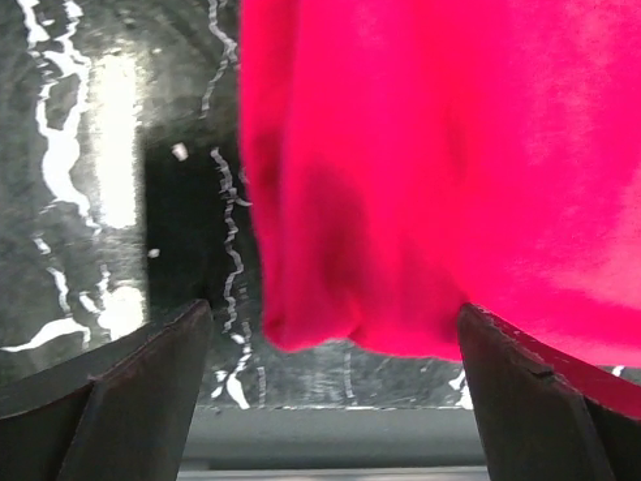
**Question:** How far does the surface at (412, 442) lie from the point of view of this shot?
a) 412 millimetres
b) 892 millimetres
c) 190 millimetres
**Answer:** c

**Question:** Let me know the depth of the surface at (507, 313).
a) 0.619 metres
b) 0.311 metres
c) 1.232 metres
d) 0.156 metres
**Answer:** d

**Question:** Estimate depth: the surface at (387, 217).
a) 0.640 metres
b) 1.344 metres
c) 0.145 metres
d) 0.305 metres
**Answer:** c

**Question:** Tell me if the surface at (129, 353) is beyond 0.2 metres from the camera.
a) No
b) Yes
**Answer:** a

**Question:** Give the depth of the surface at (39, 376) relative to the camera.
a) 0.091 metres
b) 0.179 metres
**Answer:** a

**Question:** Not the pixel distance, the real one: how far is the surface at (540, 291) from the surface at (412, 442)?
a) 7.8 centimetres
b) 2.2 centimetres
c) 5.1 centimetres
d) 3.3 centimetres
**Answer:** a

